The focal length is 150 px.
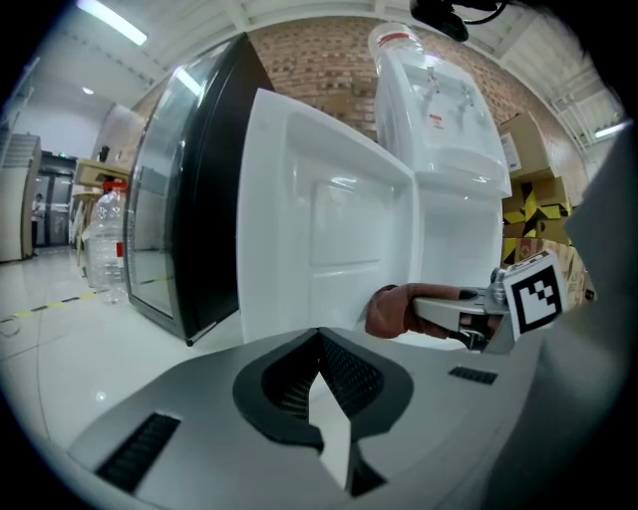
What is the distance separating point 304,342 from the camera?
0.282ft

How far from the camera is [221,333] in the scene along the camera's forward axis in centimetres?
33.9

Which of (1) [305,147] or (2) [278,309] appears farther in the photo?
(1) [305,147]

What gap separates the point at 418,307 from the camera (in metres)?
0.178

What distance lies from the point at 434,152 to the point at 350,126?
551 mm

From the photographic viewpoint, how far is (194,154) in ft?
0.797

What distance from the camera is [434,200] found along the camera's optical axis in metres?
0.288

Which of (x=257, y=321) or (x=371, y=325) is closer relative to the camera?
(x=257, y=321)

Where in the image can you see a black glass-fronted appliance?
(183, 198)

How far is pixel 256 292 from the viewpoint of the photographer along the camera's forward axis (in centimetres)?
9.7

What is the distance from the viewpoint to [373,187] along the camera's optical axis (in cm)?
22.7

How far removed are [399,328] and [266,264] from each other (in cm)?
20.8

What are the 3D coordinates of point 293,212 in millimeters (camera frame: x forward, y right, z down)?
(159, -27, -44)

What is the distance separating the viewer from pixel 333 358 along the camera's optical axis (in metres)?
0.084

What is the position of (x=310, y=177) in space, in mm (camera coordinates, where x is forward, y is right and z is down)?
(165, -9, -88)

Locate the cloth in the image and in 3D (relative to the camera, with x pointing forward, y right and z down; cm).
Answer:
(394, 309), at (20.0, 11.2, 8.3)

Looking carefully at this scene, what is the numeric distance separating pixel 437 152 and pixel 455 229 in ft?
1.030

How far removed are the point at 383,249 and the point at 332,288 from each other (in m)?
0.122
